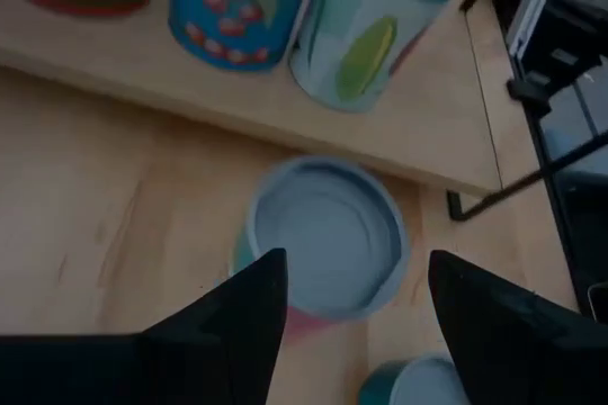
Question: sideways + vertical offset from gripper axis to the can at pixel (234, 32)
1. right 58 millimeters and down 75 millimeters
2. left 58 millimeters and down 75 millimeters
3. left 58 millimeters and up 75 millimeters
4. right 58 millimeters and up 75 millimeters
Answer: 3

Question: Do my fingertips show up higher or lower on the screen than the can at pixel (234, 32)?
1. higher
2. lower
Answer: 2

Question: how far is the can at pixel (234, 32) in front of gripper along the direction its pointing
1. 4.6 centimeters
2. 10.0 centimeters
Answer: 2

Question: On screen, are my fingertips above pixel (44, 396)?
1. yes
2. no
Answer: 1

